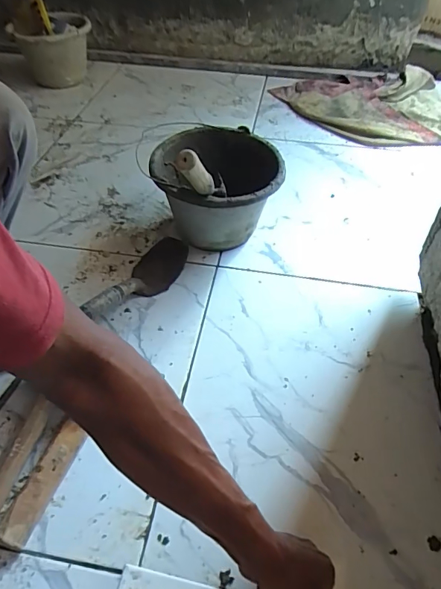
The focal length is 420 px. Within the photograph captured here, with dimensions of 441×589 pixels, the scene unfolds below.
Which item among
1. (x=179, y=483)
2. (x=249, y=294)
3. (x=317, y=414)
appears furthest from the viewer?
(x=249, y=294)

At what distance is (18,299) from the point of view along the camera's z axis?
0.260m

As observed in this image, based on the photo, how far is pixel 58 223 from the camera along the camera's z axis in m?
0.886

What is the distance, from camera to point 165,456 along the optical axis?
0.345 meters

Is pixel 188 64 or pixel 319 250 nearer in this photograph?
pixel 319 250

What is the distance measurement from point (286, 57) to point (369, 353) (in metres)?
1.242

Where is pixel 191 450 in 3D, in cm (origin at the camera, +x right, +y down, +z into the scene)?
(-2.4, 12.8, 34.9)

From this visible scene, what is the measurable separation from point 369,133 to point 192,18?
71.8 centimetres

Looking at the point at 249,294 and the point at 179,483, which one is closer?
the point at 179,483

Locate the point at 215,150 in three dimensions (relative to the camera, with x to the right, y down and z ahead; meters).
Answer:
(-0.009, -0.268, 0.794)

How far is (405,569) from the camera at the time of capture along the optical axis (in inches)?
19.11

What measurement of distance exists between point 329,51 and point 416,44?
0.297 metres

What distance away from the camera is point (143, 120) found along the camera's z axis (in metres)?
1.198

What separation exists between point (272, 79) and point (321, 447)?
126.1 cm

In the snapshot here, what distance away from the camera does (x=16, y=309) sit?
25.6cm

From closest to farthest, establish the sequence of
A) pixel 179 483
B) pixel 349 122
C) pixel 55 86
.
pixel 179 483 < pixel 349 122 < pixel 55 86

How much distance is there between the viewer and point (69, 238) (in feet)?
2.822

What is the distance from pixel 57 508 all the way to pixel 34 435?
9.3 cm

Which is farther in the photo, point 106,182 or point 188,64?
point 188,64

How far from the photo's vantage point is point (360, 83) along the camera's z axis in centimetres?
131.8

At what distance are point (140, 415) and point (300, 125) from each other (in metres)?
1.059

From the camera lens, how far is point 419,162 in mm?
1091

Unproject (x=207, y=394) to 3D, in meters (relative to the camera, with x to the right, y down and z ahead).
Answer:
(-0.019, 0.148, 0.627)
